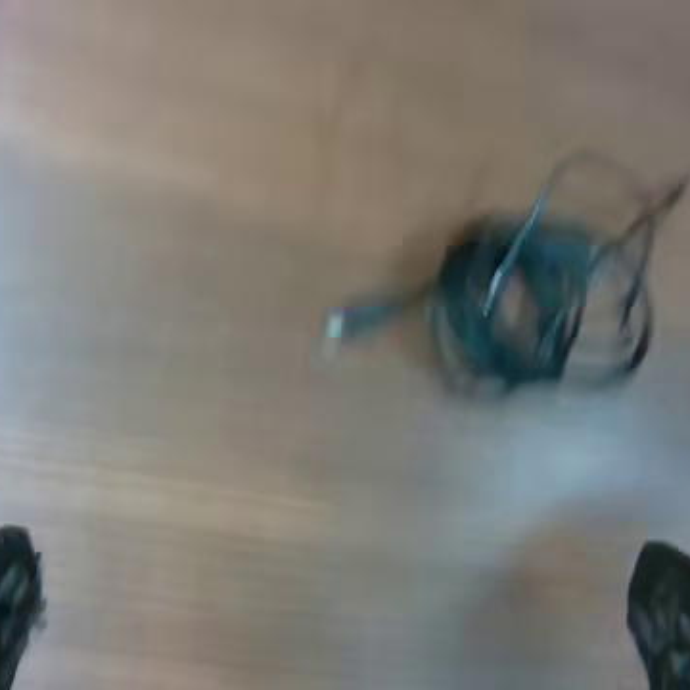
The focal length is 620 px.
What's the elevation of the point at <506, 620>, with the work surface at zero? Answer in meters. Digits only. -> 0.000
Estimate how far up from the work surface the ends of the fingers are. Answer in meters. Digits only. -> 0.197
